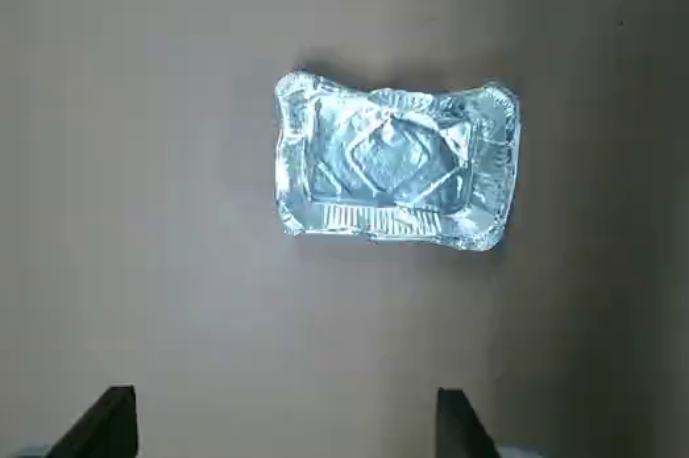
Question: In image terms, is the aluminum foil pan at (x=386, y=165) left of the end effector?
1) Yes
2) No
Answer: 2)

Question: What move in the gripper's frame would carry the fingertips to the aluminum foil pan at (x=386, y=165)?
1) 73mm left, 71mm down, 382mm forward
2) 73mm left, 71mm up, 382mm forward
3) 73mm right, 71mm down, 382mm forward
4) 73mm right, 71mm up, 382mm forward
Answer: 4)

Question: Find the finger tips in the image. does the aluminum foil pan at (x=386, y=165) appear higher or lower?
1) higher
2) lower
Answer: 1)

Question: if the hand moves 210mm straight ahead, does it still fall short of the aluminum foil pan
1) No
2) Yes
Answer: 2)

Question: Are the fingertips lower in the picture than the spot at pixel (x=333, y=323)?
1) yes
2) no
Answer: 1)

